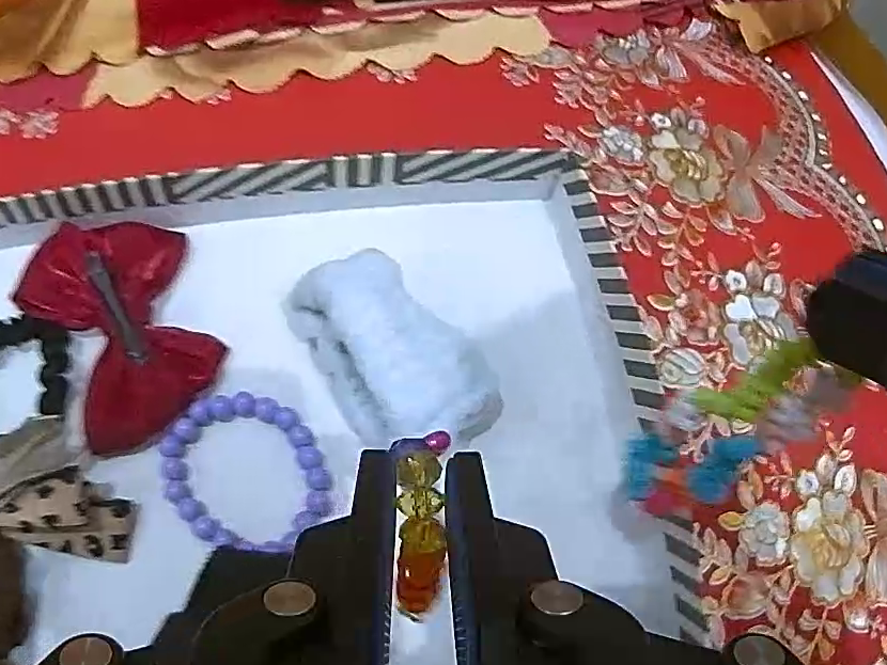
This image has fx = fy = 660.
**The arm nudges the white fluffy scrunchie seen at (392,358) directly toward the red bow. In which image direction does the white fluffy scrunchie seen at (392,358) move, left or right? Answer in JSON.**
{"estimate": "left"}

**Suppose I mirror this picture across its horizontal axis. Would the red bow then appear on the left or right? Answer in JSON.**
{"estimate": "left"}

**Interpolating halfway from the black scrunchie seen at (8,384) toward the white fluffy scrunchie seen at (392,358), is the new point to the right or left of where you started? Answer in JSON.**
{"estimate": "right"}

